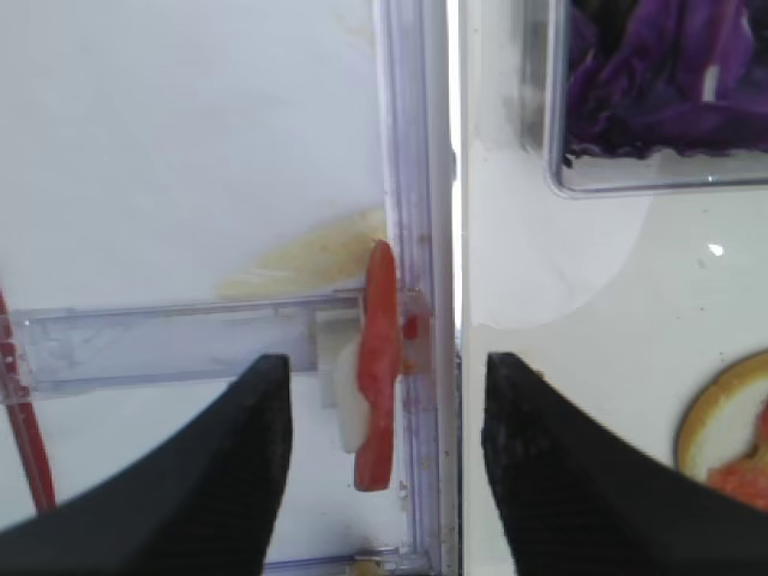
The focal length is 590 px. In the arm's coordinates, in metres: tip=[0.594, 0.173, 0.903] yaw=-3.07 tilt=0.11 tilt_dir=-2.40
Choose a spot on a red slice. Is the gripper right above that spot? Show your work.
Red slice: at (379, 359)
Where the gripper would land: (361, 254)
Gap right in the image ~ 0.004 m
Gap up in the image ~ -0.028 m
Image right, in the arm's axes = (cos(yaw), sin(yaw)) = (cos(-3.07), sin(-3.07)) = (-0.997, -0.072)
Image up, in the arm's axes = (-sin(yaw), cos(yaw)) = (0.072, -0.997)
Move = gap right * image right + gap up * image up = 0.004 * (-0.997, -0.072) + (-0.028) * (0.072, -0.997) = (-0.006, 0.028) m
New position = tip + move = (0.594, 0.173) + (-0.006, 0.028) = (0.588, 0.201) m
Distance to move = sqrt((-0.006)**2 + 0.028**2) = 0.029 m
Lined up (within 0.02 m)? 0.029 >= 0.02, so no
